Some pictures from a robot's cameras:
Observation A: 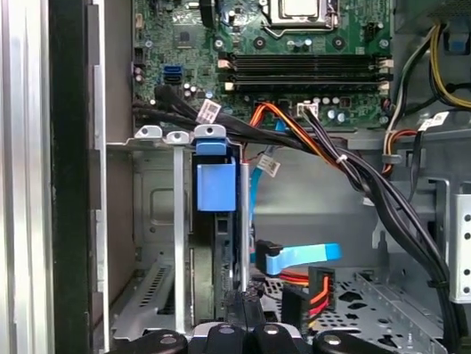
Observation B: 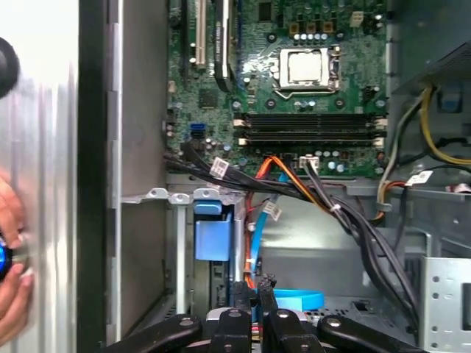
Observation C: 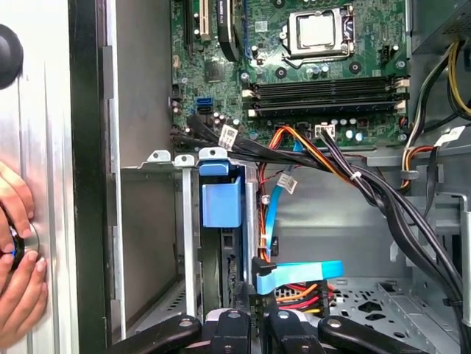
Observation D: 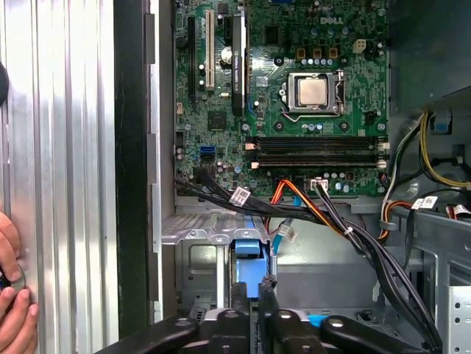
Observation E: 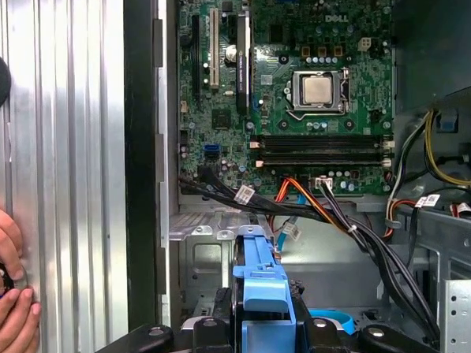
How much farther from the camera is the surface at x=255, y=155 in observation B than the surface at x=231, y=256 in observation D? 0.123m
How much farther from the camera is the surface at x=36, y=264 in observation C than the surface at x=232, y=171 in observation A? 0.166m
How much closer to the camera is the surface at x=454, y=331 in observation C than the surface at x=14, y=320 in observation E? 0.135m
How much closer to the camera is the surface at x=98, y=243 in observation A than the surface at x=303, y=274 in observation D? 0.172m
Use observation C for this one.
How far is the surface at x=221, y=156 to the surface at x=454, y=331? 0.222m
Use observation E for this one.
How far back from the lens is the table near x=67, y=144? 0.381m
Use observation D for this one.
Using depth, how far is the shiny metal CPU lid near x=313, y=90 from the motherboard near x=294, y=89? 0.021m
